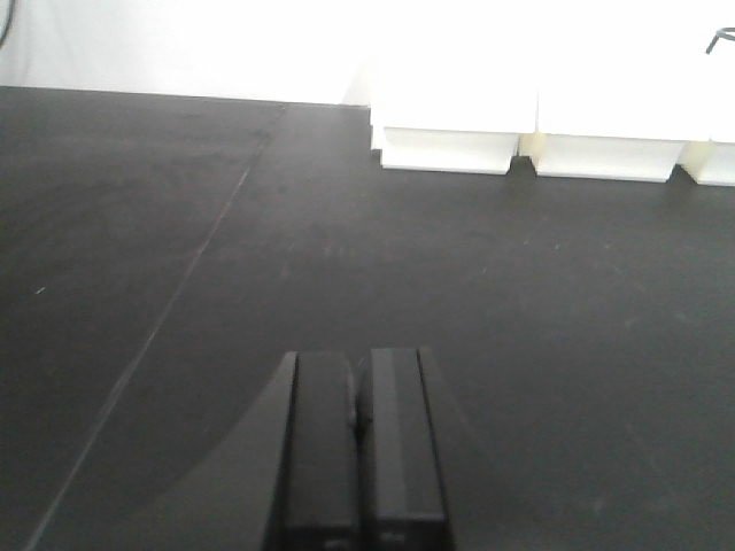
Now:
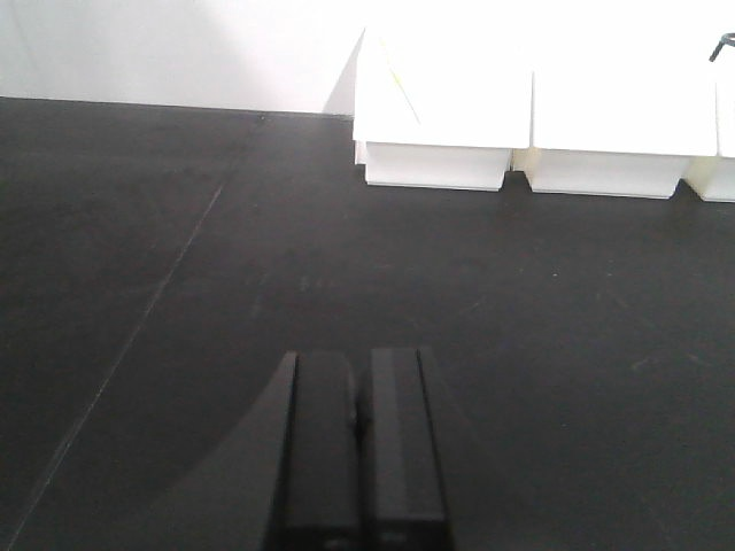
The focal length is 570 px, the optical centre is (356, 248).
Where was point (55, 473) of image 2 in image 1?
[118, 399]
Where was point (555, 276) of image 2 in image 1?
[556, 247]
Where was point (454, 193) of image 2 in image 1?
[464, 175]
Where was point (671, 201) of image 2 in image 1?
[667, 184]
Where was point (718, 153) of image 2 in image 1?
[710, 138]
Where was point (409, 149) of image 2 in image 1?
[423, 134]
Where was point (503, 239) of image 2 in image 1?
[509, 216]
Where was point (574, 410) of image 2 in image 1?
[570, 358]
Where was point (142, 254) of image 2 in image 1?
[180, 225]
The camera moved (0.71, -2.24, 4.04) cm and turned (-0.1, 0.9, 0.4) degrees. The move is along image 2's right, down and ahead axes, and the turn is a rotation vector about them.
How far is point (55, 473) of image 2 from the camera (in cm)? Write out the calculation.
In image 1: (118, 399)
Lens distortion: small
With the camera's turn undone = (118, 399) rotated by (0.1, -0.9, -0.4) degrees = (109, 401)
Parallax in y = 401 − 473 = -72 px
Pixels from centre = 401 − 248 = 153 px
Depth = (focal length × move down − pixels from centre × move ahead) ÷ parallax = (570 × (-2.24) − 153 × 4.04) ÷ (-72) = (-1276.8 − 618.12) ÷ (-72) = -1894.92 ÷ (-72) = 26.3 cm
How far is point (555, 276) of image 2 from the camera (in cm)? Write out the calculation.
In image 1: (556, 247)
Lens distortion: small
With the camera's turn undone = (556, 247) rotated by (0.1, -0.9, -0.4) degrees = (546, 245)
Parallax in y = 245 − 276 = -31 px
Pixels from centre = 245 − 248 = -3 px
Depth = (focal length × move down − pixels from centre × move ahead) ÷ parallax = (570 × (-2.24) − (-3) × 4.04) ÷ (-31) = (-1276.8 − (-12.12)) ÷ (-31) = -1264.68 ÷ (-31) = 40.8 cm
